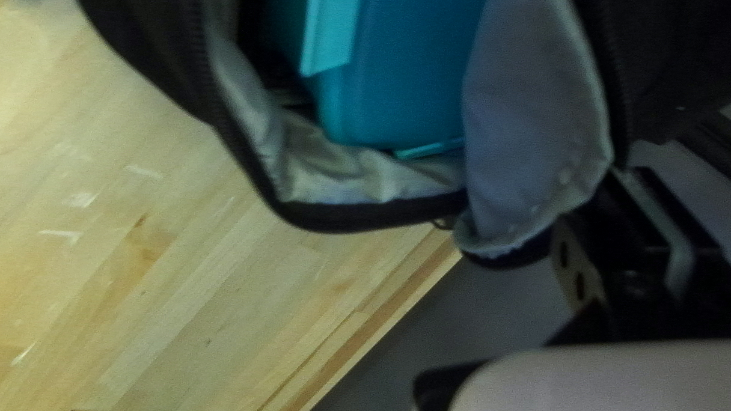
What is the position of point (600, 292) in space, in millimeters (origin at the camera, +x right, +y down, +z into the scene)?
(43, 16, 116)

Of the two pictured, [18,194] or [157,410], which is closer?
[18,194]

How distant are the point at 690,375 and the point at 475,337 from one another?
648 mm

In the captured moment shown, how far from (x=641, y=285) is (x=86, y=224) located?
283 millimetres

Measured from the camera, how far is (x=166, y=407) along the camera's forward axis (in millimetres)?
468

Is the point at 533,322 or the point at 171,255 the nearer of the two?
the point at 171,255

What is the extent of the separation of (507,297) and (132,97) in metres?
0.513

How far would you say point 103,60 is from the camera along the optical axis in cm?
26.9

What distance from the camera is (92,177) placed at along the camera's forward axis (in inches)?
12.00

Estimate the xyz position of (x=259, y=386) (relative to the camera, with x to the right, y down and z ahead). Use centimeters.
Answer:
(-8.6, 14.9, 51.9)

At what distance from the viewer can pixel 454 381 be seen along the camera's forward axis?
0.329 feet

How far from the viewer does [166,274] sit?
375 millimetres

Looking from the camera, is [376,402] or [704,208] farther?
[376,402]

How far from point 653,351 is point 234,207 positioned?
0.310 m

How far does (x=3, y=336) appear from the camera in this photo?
1.121 ft

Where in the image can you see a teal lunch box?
[421, 39]

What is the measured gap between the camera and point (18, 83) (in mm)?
258

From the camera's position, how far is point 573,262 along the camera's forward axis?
0.457ft
